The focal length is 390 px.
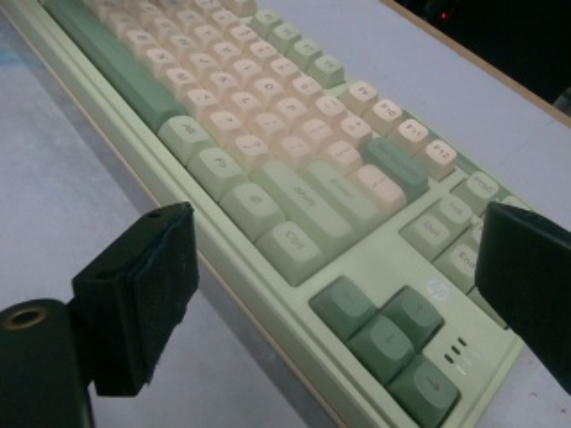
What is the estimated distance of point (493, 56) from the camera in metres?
1.584

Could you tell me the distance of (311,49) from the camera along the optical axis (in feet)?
0.770

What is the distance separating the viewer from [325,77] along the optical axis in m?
0.225

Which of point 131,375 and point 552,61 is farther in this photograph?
point 552,61

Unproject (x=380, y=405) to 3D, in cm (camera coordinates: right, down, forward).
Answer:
(3.0, 6.0, 12.0)

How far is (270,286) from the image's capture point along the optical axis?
13.9 cm

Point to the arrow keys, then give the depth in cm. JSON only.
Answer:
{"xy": [388, 343], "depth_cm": 12.7}

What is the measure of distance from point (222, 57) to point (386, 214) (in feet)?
0.415

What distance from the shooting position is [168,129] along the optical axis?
0.561 ft

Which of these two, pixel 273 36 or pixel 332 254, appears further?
pixel 273 36

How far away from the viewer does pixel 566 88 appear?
135.6 cm

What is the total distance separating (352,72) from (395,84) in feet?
0.128

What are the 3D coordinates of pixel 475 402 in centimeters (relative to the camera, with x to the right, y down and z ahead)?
(6.5, 6.4, 12.8)

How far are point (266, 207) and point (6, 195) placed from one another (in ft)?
0.344

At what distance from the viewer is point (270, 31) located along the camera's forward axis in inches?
9.68

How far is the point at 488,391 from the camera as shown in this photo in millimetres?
132

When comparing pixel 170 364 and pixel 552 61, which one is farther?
pixel 552 61

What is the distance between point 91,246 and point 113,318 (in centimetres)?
10.1
